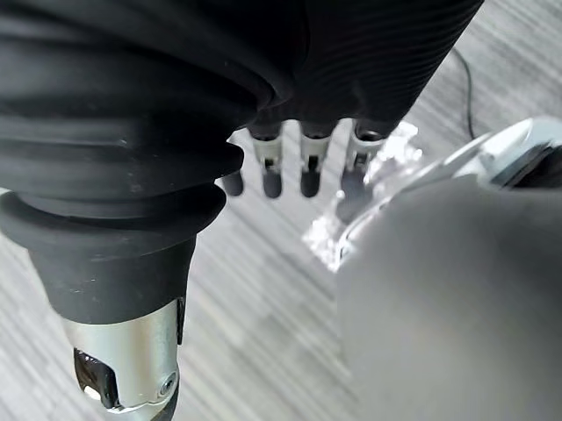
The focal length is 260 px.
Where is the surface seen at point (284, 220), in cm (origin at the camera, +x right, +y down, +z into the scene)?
(2.4, 0.0, 63.9)

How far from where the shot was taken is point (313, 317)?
641 mm

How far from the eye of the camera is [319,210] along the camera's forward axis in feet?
2.022

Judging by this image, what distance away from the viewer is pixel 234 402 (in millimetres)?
717

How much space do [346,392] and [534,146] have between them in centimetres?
63.4

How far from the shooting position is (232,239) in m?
0.676

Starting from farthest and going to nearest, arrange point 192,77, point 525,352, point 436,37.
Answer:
1. point 525,352
2. point 436,37
3. point 192,77

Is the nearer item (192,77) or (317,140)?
(192,77)

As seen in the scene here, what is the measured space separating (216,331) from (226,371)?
0.111 meters

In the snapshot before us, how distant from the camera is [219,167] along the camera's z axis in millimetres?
66

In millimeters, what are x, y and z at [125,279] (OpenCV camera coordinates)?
(-38, 15, 68)

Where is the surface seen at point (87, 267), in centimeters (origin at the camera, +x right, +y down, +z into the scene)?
(-4.3, 1.1, 6.2)

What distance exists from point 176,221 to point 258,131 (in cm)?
8.0

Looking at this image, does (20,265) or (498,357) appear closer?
(498,357)

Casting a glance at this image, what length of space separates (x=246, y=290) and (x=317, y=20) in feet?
2.184

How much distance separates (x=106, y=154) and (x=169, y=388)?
0.098 metres

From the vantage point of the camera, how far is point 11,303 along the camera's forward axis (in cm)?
90.4

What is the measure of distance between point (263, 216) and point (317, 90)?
56.4 centimetres

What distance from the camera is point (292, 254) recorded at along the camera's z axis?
0.641 m

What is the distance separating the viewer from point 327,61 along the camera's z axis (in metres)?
0.069

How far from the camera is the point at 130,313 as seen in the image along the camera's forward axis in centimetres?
7.4

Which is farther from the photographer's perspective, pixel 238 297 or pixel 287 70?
pixel 238 297

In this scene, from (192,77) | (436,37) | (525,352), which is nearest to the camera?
(192,77)
